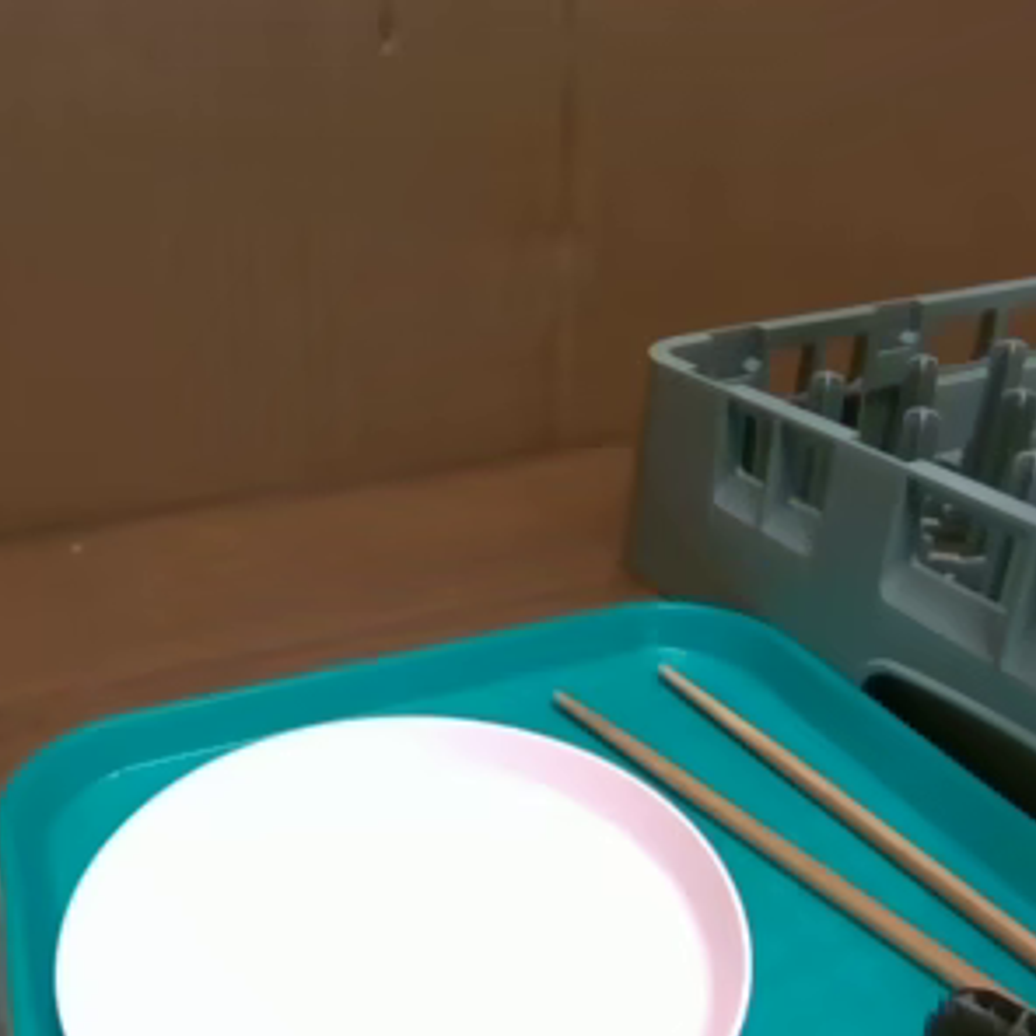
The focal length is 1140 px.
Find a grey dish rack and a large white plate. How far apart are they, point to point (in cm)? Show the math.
Grey dish rack: at (943, 523), depth: about 39.4 cm
Large white plate: at (404, 939), depth: about 32.5 cm
Difference in the image plane: about 22.7 cm
Depth difference = 39.4 - 32.5 = 6.9 cm
Distance = sqrt(difference in the image plane^2 + depth difference^2) = sqrt(22.7^2 + 6.9^2) = 23.7 cm
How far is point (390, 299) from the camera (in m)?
0.597
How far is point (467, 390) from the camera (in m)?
0.634
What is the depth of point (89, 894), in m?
0.322
